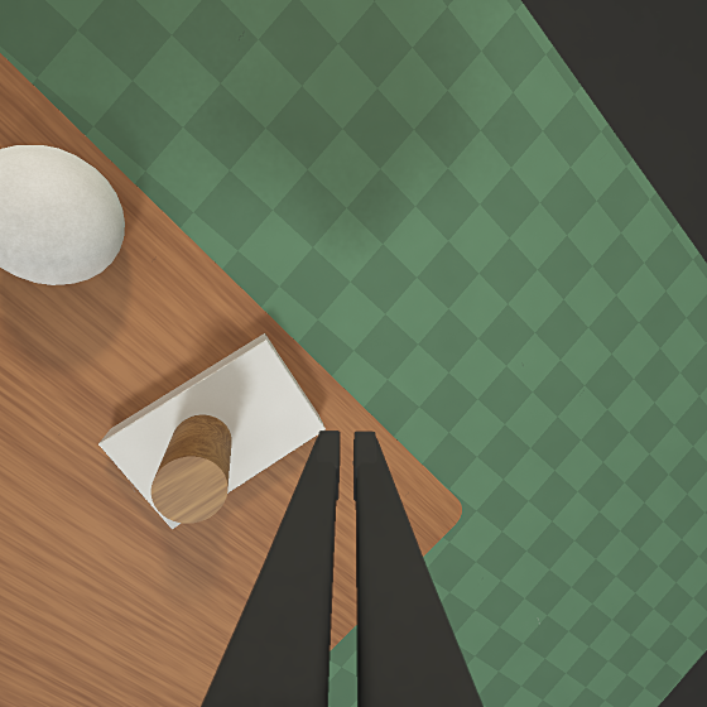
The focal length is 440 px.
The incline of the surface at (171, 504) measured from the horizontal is 0°.
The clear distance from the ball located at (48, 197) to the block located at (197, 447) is 62 mm.
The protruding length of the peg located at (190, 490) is 47 mm.
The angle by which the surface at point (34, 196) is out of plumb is 74°.
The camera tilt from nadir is 18°.
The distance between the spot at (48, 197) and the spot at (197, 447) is 104 mm.
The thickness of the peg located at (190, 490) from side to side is 28 mm.
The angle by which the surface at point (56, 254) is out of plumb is 52°.
